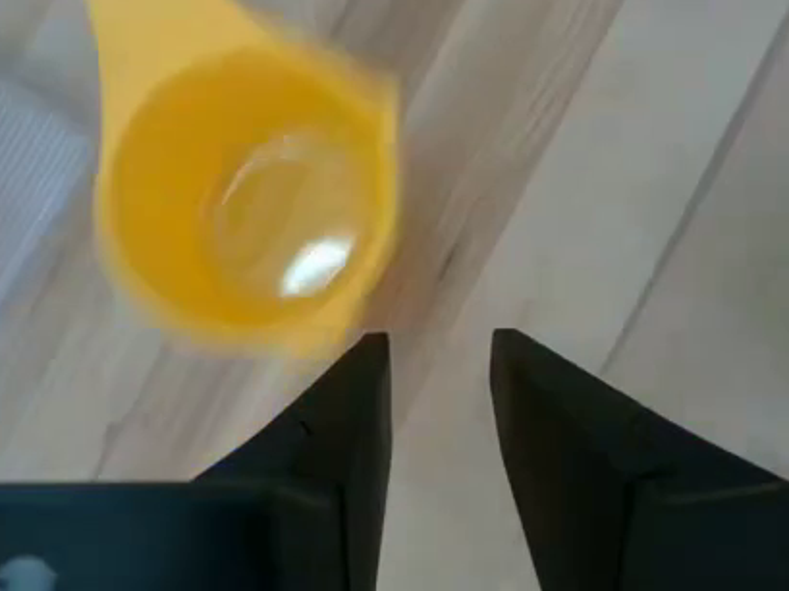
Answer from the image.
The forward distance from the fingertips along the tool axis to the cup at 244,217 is 90 millimetres.
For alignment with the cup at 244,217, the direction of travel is left.
